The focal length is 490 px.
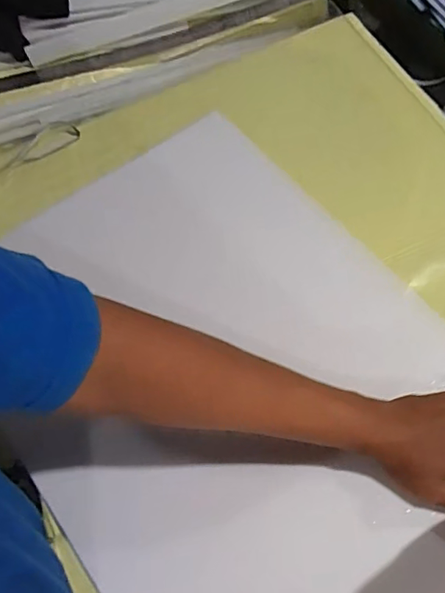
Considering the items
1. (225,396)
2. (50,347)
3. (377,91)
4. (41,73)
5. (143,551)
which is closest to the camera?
(50,347)

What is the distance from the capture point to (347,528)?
406 mm

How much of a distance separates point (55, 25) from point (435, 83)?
0.516 meters

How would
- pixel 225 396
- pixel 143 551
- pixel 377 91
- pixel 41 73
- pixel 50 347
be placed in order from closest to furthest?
pixel 50 347, pixel 225 396, pixel 143 551, pixel 377 91, pixel 41 73

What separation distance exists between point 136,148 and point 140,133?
0.023 metres

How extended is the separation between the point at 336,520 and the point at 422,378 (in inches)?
6.26

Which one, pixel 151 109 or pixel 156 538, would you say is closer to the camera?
pixel 156 538

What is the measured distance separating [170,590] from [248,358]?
0.227m

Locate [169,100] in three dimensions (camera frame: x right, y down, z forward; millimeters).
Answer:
(-67, -257, 727)

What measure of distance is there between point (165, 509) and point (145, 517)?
2.0 cm

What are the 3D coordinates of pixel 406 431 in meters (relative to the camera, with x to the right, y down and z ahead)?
(0.159, 0.118, 0.396)

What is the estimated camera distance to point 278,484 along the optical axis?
436 millimetres

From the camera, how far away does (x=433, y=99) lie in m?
0.659

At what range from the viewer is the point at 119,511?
0.450 metres

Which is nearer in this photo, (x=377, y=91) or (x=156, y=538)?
(x=156, y=538)

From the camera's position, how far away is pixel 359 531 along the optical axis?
0.402 metres

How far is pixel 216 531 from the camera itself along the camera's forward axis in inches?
16.90

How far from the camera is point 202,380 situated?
348mm

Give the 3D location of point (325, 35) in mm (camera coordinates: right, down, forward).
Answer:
(150, -358, 741)

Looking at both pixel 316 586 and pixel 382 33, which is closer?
pixel 316 586

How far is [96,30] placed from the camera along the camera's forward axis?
770 mm

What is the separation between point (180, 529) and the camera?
1.428 feet

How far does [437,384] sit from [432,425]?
0.056 metres
